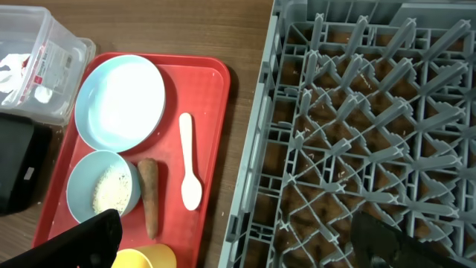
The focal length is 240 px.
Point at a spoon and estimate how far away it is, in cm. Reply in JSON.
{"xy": [190, 183], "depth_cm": 37.9}
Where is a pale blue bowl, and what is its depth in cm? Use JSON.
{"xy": [97, 162], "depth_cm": 40.8}
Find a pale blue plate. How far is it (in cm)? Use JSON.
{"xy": [120, 107], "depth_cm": 44.7}
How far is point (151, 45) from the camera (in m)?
0.470
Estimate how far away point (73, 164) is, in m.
0.445
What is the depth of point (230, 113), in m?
0.401
